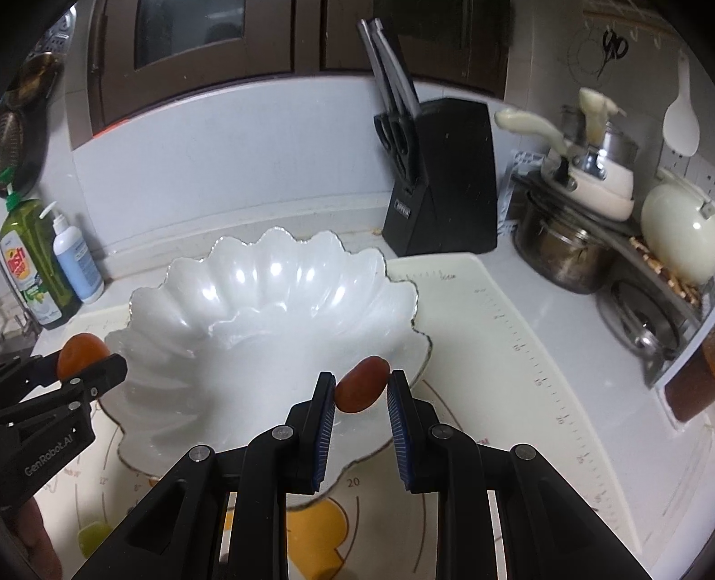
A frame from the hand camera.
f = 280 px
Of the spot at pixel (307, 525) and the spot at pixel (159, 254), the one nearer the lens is the spot at pixel (307, 525).
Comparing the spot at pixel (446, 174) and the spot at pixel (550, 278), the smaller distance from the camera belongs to the spot at pixel (446, 174).
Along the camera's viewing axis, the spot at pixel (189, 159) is 313 mm out.
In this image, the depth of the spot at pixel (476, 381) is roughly 240 mm.
